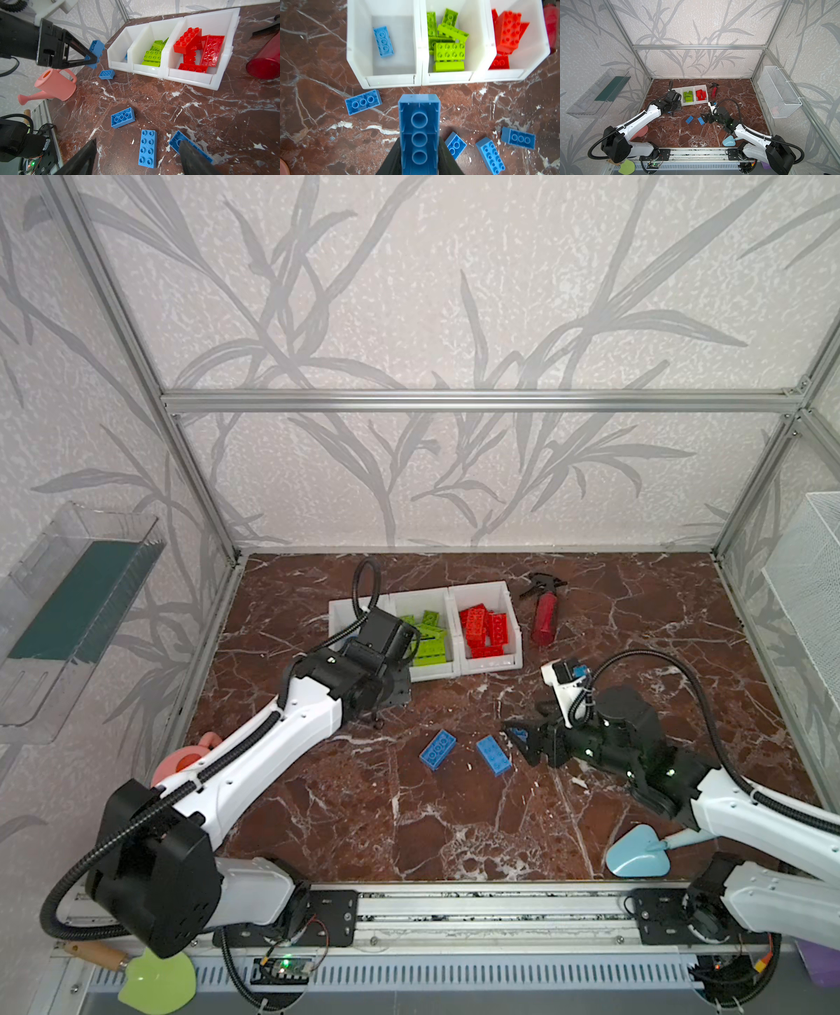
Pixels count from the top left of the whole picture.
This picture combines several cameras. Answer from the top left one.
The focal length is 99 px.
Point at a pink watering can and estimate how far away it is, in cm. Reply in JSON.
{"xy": [56, 86], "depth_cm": 42.1}
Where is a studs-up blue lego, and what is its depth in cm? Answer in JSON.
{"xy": [148, 150], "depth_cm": 19.8}
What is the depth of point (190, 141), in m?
0.177
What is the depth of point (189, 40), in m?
0.221
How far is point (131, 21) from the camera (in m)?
0.661
